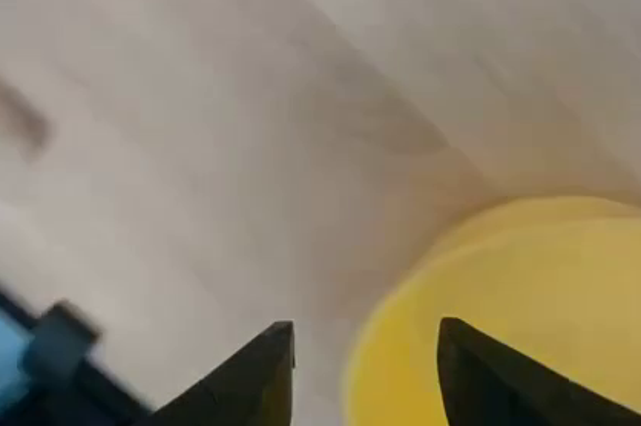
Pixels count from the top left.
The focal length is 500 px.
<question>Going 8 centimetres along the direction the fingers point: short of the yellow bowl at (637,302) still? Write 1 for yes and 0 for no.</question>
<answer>0</answer>
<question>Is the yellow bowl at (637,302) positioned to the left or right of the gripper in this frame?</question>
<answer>Going by the photo, right.</answer>
